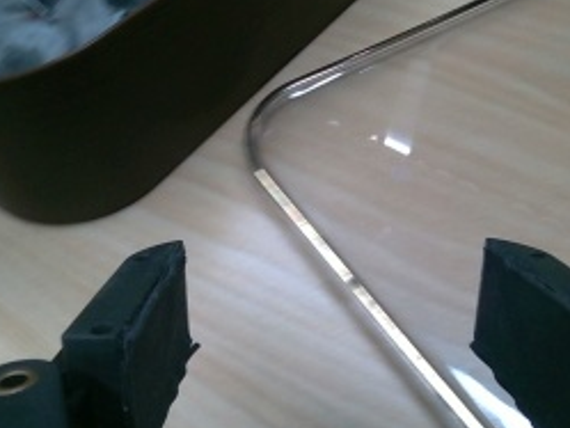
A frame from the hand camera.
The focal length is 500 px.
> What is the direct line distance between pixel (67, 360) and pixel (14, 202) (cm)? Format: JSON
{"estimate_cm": 13.1}
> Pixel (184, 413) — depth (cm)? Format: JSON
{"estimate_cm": 13.8}
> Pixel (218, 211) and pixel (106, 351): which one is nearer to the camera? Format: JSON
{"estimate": "pixel (106, 351)"}
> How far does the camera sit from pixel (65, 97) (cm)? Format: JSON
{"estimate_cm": 14.5}
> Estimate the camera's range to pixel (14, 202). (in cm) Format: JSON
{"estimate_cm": 17.4}
